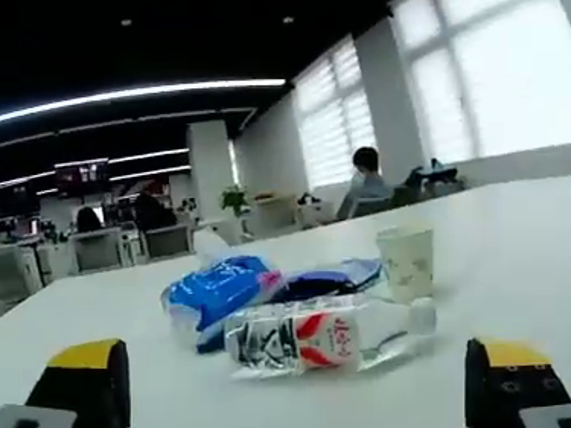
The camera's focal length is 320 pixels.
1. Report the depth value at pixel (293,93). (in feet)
16.8ft
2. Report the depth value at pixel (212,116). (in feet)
17.0ft
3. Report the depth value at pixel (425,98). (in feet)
9.0ft
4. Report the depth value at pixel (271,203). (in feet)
11.0ft
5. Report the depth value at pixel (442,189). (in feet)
7.5ft
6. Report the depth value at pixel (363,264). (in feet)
1.6ft
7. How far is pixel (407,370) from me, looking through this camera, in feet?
0.7ft
